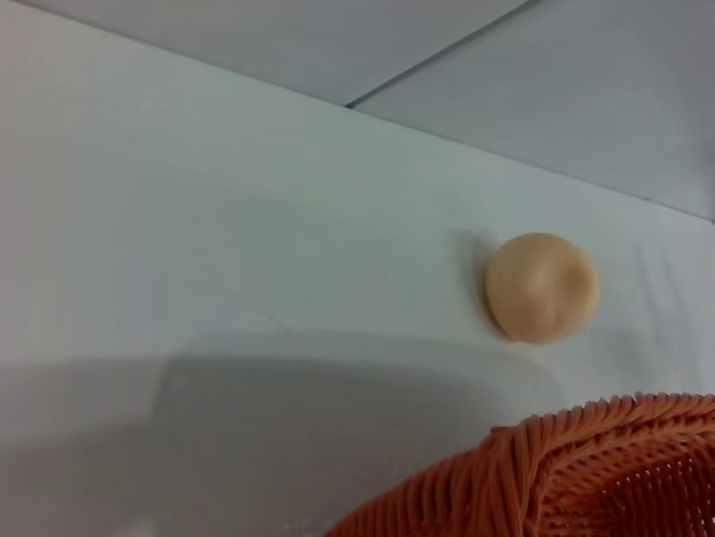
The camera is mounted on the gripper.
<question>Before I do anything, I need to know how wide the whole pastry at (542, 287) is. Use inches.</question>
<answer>2.5 inches</answer>
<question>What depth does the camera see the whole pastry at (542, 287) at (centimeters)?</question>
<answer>40.9 centimeters</answer>
